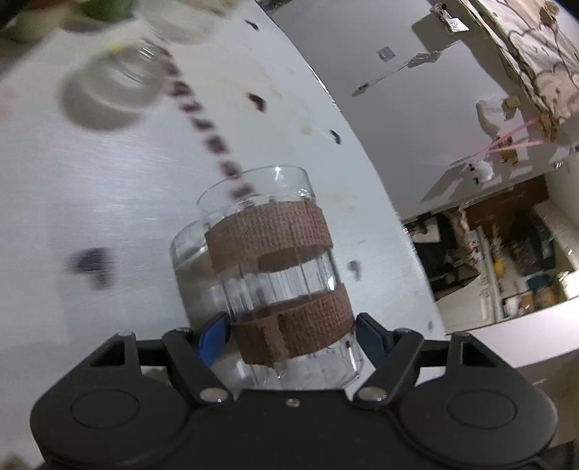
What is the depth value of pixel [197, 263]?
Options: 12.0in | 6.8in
6.8in
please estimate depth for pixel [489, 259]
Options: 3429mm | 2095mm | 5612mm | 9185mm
2095mm
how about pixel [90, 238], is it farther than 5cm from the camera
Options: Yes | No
Yes
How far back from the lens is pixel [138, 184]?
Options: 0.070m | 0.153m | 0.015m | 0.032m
0.153m
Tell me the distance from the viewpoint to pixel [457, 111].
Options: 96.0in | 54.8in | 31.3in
31.3in
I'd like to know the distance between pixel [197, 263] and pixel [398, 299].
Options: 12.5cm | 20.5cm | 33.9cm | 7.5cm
33.9cm
